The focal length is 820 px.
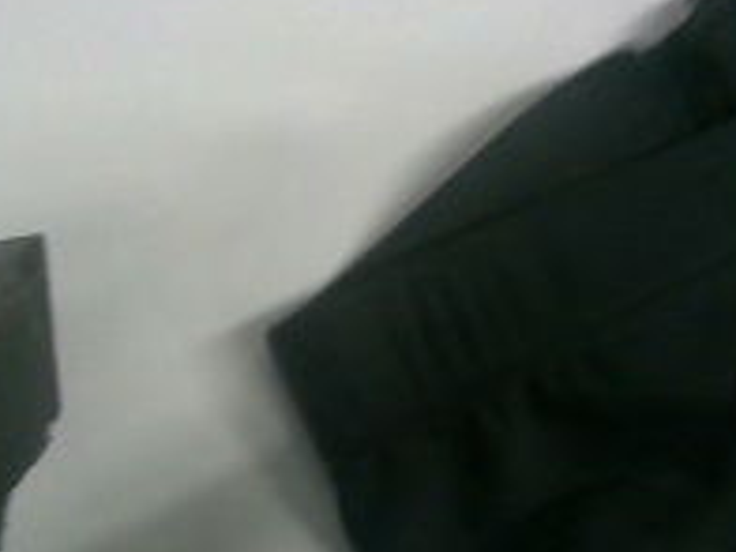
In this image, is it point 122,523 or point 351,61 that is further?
point 351,61

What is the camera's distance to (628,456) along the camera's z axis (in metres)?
0.162

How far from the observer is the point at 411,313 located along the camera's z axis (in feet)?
0.507

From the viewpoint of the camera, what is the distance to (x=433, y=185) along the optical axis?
7.27 inches

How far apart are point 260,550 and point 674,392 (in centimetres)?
8.9

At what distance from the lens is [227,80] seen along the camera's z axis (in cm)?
18.2

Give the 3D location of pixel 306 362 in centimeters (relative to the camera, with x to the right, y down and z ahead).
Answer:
(-1.2, 1.6, 15.1)

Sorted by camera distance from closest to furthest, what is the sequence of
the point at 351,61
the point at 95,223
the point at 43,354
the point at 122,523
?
the point at 43,354
the point at 122,523
the point at 95,223
the point at 351,61

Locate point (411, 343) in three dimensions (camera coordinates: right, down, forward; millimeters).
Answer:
(8, 12, 153)

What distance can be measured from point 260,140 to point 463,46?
0.061 meters

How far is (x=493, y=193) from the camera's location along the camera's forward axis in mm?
175

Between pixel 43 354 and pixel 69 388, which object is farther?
pixel 69 388

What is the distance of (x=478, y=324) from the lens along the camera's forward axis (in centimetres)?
16.1

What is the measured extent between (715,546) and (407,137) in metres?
0.105

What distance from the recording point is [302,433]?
153 mm

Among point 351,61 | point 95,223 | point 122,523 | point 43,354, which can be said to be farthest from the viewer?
point 351,61

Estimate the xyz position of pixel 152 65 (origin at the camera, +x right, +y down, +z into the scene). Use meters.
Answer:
(-0.049, -0.047, 0.179)

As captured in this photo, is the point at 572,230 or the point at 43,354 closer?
the point at 43,354

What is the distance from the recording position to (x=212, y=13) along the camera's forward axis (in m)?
0.189

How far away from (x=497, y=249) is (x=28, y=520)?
0.330ft

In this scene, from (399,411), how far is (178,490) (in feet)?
0.138

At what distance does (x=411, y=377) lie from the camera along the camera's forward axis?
15.1 cm

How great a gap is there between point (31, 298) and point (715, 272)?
149 millimetres
